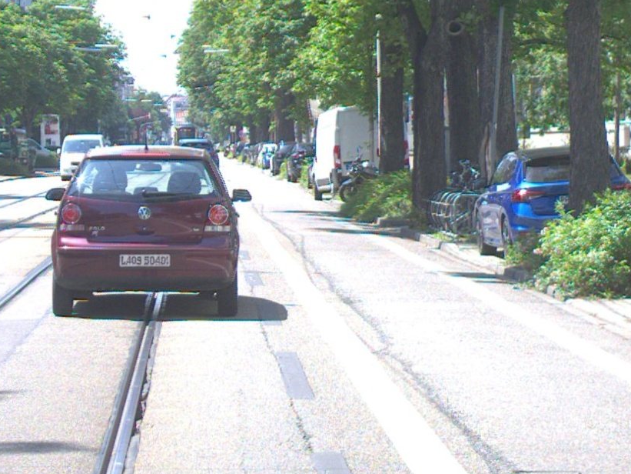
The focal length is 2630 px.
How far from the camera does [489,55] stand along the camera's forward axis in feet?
147

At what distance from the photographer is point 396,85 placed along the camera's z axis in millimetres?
68851

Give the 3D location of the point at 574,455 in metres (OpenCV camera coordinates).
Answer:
(1.27, 1.06, 12.97)

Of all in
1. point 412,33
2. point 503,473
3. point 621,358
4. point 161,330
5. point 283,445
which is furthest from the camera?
point 412,33

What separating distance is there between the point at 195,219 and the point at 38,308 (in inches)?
98.6

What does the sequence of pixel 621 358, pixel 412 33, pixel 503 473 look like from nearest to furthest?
pixel 503 473, pixel 621 358, pixel 412 33

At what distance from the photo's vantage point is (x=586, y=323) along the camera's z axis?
22160 mm

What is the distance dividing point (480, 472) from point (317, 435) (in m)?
1.56

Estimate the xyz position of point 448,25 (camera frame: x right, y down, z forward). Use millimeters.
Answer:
(2571, -4067, 51032)

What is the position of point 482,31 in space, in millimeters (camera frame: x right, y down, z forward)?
(2829, -3448, 44650)

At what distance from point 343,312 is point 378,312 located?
0.30 meters

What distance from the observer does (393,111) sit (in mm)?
70054

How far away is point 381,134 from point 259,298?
4529 cm

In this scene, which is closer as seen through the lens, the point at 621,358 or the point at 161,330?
the point at 621,358

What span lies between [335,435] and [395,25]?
4713 cm

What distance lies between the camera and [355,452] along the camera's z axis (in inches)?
511

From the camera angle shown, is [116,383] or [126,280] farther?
[126,280]

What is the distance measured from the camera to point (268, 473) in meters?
12.1

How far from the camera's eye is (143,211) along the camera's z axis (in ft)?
71.4

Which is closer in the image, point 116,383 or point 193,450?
point 193,450

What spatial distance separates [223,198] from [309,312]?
5.73 ft

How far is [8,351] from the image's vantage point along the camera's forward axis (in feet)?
62.3

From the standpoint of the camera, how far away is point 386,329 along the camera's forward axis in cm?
2085
